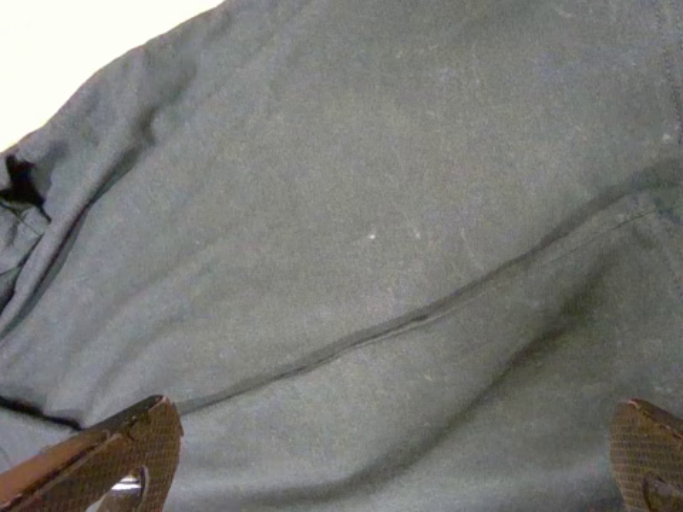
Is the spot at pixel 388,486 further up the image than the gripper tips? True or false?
False.

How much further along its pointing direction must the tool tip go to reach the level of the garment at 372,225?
6.0 in ahead.

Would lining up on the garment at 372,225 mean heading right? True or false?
False

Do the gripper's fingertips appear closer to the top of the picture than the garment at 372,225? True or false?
False.

